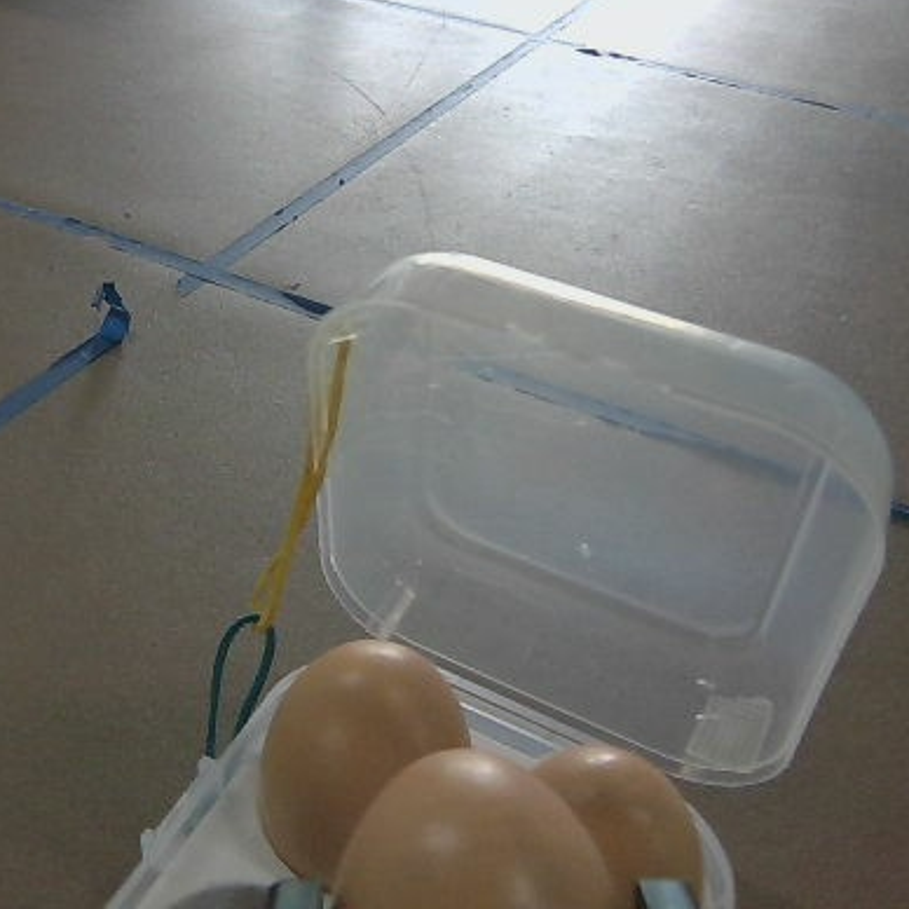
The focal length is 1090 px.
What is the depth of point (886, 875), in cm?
25.3
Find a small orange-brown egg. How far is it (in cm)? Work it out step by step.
Location: (462, 832)
Edges: (357, 829), (584, 829)
Span in the image = 584 - 357 = 227 px
Actual span ≈ 3.3 cm
Depth = focal length × actual span / span in the image = 1090 × 3.3 / 227 = 15.8 cm
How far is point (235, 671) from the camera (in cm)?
28.5
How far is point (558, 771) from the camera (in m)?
0.203
